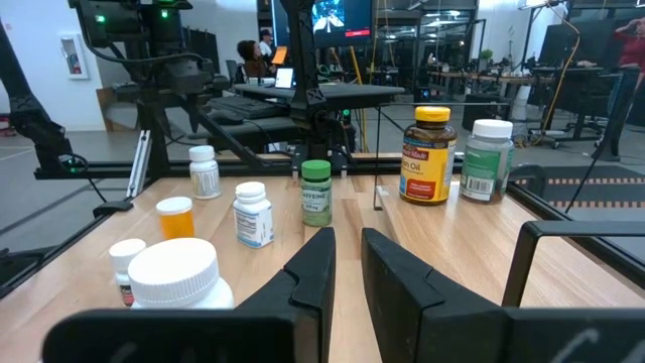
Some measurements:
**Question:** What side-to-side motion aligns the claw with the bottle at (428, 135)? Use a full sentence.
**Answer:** The lateral offset of the bottle at (428, 135) from the gripper fingertips is 13.6 cm right.

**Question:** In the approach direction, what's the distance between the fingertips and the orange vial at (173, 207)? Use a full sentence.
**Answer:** For the fingertips to be even with the orange vial at (173, 207), the arm must advance 29.5 cm.

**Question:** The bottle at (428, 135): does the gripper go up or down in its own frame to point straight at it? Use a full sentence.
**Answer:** For pointing at the bottle at (428, 135), the required vertical shift in the tool frame is down.

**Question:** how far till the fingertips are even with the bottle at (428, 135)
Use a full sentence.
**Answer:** Along the tool axis, the bottle at (428, 135) sits beyond the tool tip by 34.3 cm.

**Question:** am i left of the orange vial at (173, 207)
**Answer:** no

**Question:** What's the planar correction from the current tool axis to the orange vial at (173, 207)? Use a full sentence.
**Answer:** The alignment correction needed for the orange vial at (173, 207) in the gripper frame is 20.4 cm left and 12.5 cm down.

